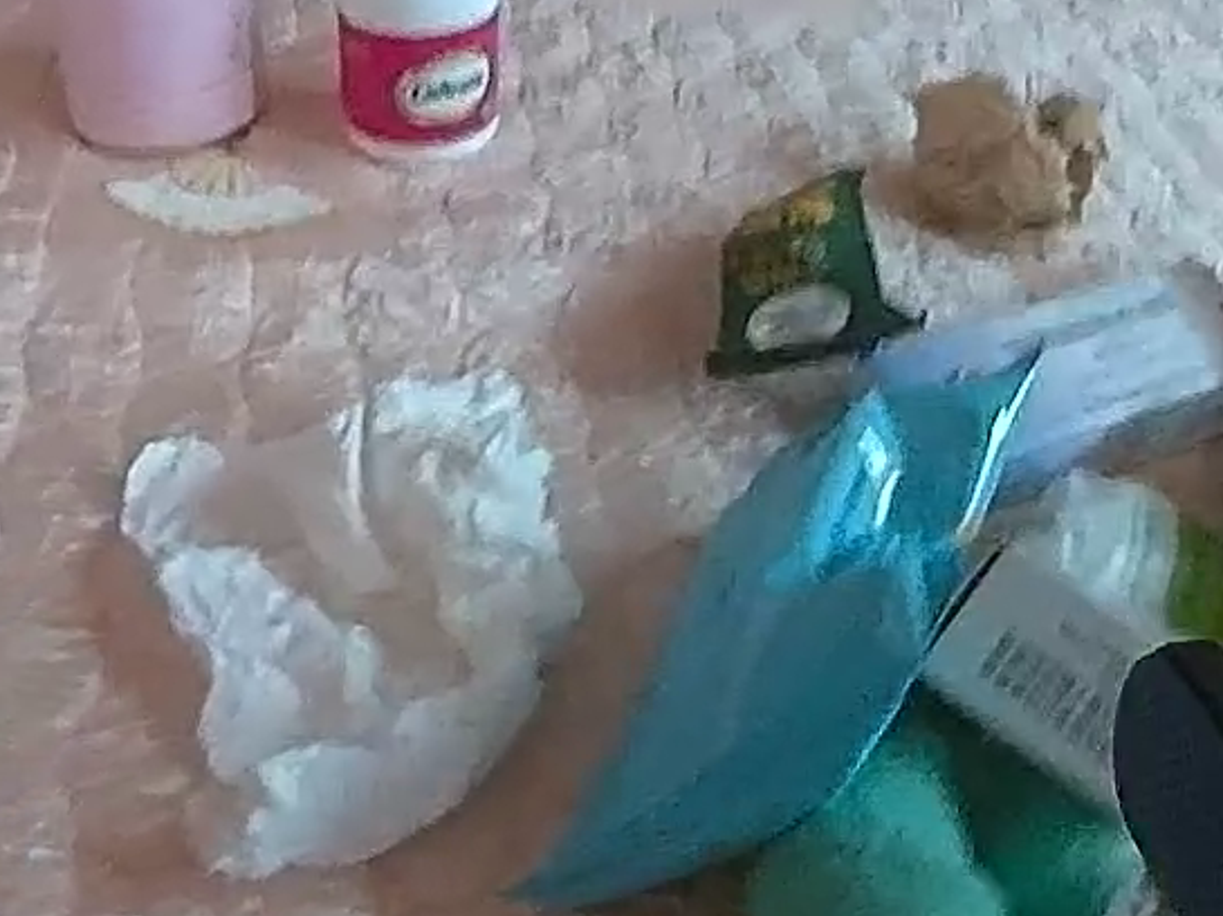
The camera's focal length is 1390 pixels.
After releasing the blue wrapper, which way in the camera image should the wrist move to get to the crumpled white tissue, left or right?
Answer: Left.
If the robot finishes with the crumpled white tissue and moves on to the blue wrapper, is its sideways motion in the image to the left or right?
Answer: Right.
